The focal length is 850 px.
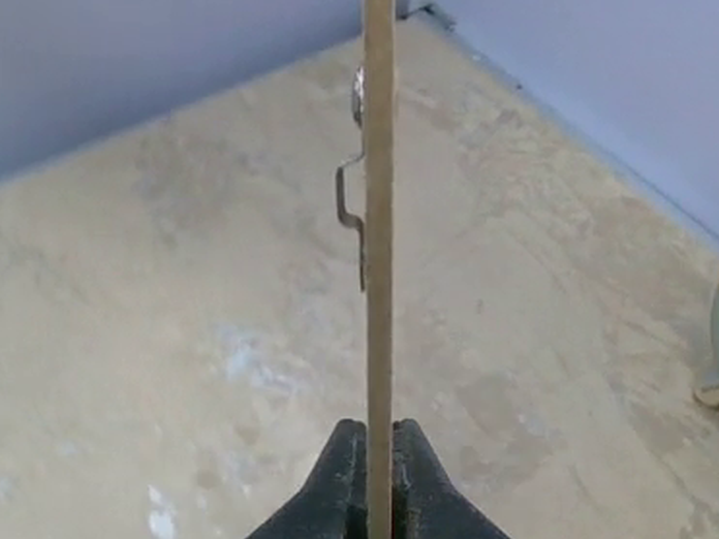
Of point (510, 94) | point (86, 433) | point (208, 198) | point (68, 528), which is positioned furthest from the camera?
point (510, 94)

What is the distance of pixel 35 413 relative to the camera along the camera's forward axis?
19.52 inches

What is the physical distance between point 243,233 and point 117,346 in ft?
0.404

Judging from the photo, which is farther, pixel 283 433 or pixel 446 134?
pixel 446 134

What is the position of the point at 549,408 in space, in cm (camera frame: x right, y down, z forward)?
(12.2, 8.9, 53.0)

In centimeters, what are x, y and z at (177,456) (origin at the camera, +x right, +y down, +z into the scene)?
(-10.6, 10.9, 48.6)

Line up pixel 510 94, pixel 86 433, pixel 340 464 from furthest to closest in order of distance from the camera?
pixel 510 94 > pixel 86 433 > pixel 340 464

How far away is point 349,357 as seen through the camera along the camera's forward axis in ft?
1.778

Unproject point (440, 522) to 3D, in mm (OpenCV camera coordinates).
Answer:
(9, 29, 93)

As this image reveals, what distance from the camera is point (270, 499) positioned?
0.473 m

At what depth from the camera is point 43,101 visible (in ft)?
2.119

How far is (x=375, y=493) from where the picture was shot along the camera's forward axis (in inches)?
4.10

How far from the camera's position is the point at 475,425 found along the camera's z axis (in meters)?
0.516

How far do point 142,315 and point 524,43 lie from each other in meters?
0.412

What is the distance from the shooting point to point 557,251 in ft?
2.033

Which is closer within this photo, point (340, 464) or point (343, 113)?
point (340, 464)

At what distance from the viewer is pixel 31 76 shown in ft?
2.059

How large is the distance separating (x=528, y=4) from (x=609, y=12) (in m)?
0.083

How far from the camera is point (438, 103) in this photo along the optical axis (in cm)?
71.7

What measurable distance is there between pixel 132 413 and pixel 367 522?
0.430m

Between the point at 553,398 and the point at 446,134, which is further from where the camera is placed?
the point at 446,134

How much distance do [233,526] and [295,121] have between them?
0.343 meters

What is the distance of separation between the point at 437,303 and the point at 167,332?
0.180 m
